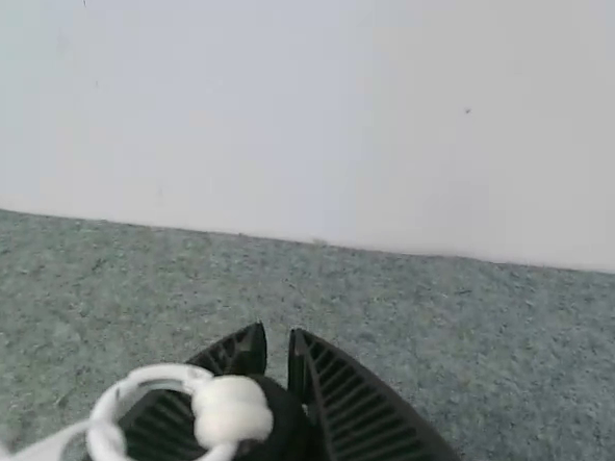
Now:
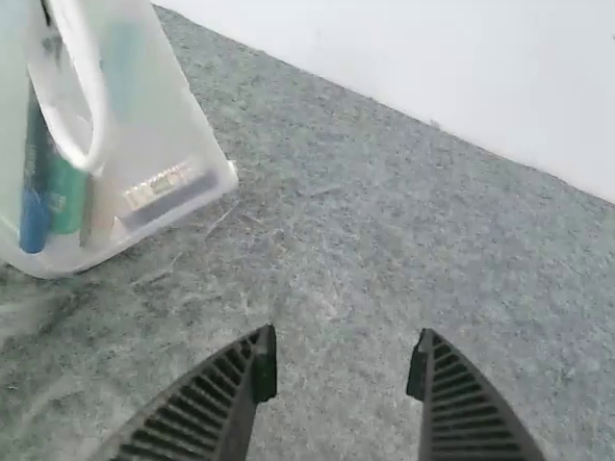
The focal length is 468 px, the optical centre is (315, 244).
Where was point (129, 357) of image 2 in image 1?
out of view
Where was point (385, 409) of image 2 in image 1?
out of view
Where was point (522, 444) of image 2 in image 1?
on the gripper
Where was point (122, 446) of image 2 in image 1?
on the gripper
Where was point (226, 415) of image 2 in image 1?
on the gripper
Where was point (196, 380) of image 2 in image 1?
on the gripper
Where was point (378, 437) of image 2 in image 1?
out of view
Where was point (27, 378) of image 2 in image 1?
out of view
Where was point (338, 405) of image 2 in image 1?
out of view
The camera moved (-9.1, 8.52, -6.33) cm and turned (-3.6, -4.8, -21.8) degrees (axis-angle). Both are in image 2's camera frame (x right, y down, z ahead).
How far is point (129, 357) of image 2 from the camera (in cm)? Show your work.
Same point in image 1: out of view, so can't triangulate
Estimated depth ≈ 23.4 cm
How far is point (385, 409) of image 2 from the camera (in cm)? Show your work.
Same point in image 1: out of view, so can't triangulate
Estimated depth ≈ 24.4 cm
